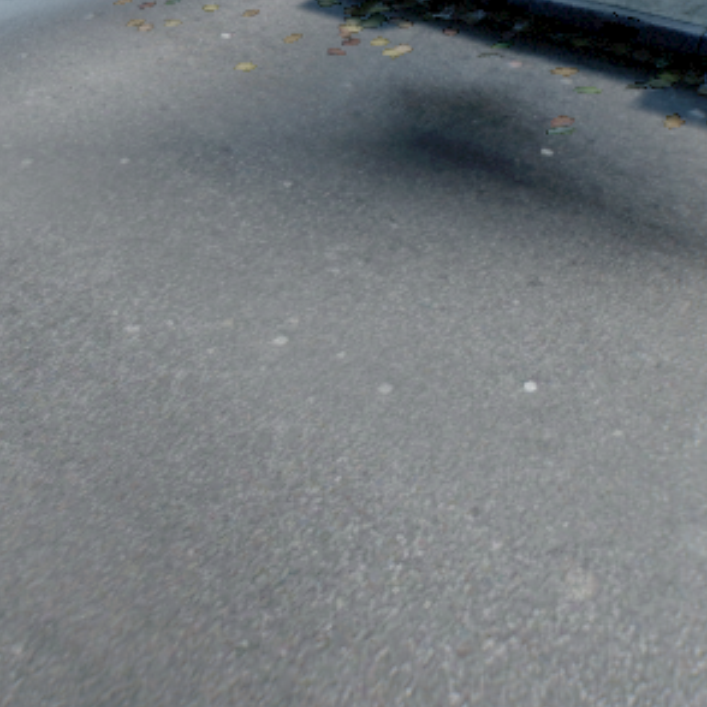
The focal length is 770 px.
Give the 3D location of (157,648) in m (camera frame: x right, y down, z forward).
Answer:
(-0.58, 0.85, 2.30)

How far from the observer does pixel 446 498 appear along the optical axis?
2.67m

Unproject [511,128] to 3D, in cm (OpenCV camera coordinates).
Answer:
(91, -132, 445)

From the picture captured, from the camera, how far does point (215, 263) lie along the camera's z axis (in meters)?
3.57

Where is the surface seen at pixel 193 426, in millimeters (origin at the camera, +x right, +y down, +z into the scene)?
(-605, 263, 2881)

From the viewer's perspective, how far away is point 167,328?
10.7 ft

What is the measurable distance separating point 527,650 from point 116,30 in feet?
17.0

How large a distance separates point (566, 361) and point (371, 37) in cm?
334

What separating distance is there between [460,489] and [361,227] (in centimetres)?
156

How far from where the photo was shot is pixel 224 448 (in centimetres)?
281

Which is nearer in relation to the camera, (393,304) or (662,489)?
(662,489)

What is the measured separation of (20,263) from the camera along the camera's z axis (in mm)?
3572

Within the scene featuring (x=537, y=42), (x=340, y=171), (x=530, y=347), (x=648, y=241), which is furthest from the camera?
(x=537, y=42)

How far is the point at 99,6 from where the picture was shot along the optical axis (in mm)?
5946

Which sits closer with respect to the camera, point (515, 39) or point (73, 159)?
point (73, 159)

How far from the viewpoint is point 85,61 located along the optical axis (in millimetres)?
5187

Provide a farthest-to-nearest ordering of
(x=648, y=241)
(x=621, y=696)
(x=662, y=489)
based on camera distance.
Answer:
(x=648, y=241)
(x=662, y=489)
(x=621, y=696)

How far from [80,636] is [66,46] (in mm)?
4543

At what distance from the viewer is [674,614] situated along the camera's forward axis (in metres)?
2.41

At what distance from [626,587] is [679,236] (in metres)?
1.91

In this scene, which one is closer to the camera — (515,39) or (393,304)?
(393,304)

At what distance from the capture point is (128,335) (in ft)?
10.6

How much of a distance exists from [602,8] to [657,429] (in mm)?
3569
